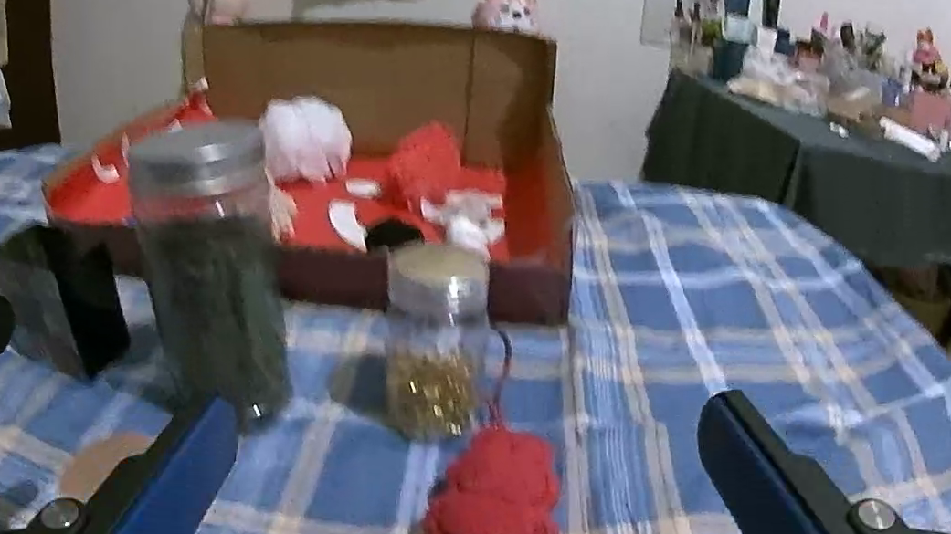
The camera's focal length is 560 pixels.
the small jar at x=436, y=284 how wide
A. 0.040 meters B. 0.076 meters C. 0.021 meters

A

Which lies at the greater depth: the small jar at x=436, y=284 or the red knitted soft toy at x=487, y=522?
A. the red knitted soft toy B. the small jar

B

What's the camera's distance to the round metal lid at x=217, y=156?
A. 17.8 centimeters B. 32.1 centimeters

A

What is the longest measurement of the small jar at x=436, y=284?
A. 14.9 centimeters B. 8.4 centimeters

B

